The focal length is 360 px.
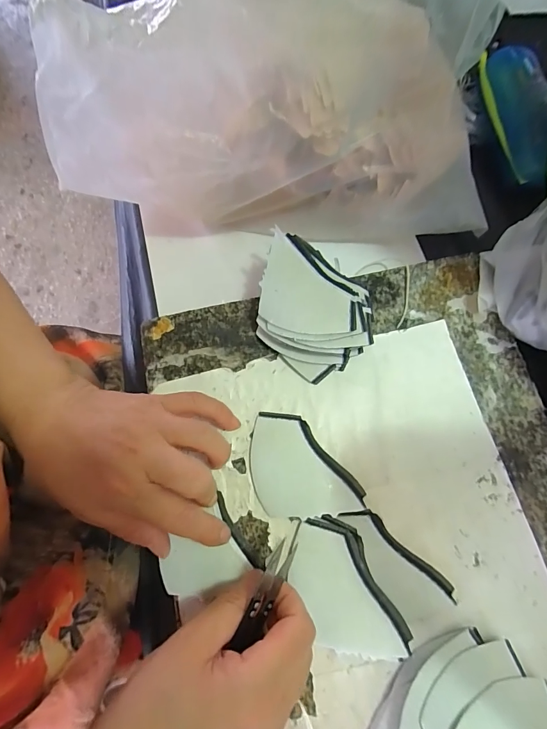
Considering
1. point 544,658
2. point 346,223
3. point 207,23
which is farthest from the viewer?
point 346,223

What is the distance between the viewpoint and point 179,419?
23.9 centimetres

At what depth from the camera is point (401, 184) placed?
0.991 feet

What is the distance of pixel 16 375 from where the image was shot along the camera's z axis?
0.237 m

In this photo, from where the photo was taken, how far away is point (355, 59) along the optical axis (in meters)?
0.244

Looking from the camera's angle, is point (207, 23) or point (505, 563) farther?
point (505, 563)

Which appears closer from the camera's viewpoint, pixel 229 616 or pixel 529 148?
pixel 229 616

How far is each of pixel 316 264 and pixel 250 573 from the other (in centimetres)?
23.2

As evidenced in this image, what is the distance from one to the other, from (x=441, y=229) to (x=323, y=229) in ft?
0.352

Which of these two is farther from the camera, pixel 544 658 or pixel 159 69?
pixel 544 658

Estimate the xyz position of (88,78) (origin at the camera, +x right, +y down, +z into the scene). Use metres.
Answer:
(-0.096, -0.149, 0.188)

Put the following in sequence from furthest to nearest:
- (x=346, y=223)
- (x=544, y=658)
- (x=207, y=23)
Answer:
1. (x=346, y=223)
2. (x=544, y=658)
3. (x=207, y=23)

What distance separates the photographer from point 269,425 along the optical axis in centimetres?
27.9

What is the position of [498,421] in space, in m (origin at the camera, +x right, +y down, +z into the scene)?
(0.172, 0.043, 0.276)

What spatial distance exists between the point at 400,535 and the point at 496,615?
0.076 metres

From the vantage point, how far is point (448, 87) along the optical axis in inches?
11.50

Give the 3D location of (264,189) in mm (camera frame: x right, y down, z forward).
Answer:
(-8, -145, 301)

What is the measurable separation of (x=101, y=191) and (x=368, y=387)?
264 millimetres

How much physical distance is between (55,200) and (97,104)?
1358 mm

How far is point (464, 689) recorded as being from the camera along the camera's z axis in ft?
0.694

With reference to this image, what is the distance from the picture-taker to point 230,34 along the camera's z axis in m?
0.206

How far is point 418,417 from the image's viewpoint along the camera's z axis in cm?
27.6

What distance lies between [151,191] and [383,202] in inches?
7.54
